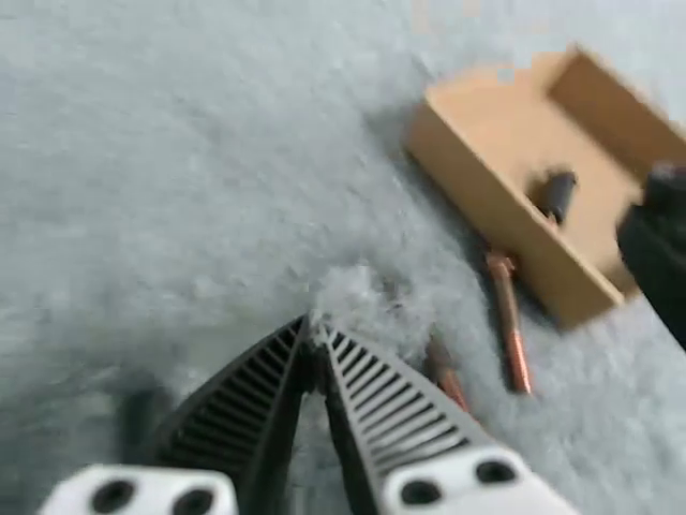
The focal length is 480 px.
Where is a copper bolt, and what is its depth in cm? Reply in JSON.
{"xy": [501, 267], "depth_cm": 25.4}
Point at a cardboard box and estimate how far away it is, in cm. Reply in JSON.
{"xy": [487, 134], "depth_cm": 32.6}
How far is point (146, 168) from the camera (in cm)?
25.7
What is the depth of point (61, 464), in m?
0.18
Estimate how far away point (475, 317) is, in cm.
24.7
